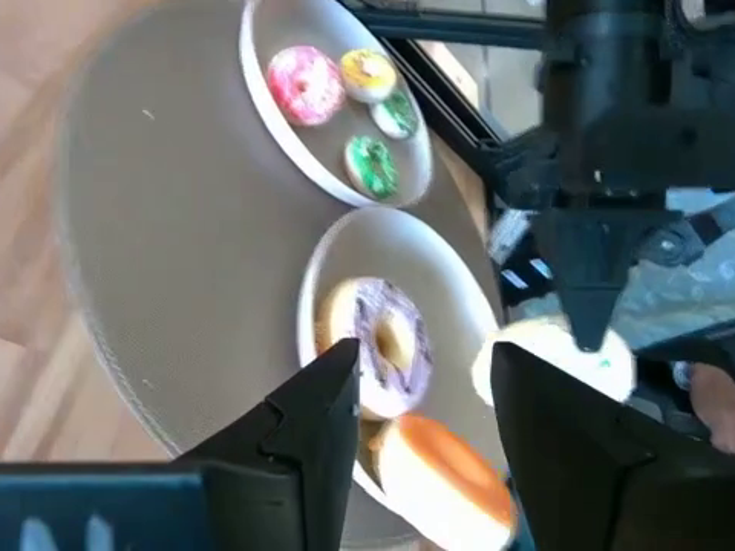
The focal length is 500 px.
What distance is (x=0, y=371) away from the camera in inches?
7.36

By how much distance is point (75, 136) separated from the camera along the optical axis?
0.24 meters

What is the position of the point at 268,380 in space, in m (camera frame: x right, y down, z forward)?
(-0.052, 0.056, 0.268)

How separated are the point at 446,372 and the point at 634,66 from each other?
23.7 cm

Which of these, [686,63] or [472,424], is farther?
[472,424]

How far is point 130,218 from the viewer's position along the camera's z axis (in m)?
0.24

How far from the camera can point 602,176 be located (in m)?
0.17

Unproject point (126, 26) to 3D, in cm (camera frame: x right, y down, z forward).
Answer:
(-13.5, -14.0, 28.5)

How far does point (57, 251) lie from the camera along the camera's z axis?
21.5 cm

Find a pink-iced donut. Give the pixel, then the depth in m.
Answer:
(305, 86), 0.349 m

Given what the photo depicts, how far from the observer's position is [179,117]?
0.29 metres

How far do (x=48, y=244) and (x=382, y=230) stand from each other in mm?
202

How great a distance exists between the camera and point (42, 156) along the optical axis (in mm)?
225

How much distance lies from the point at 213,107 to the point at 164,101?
3.3cm

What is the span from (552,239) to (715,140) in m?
0.08

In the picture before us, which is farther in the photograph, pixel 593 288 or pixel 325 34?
pixel 325 34

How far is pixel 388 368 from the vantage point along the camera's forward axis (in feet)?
0.93

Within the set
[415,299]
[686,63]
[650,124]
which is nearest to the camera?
[650,124]
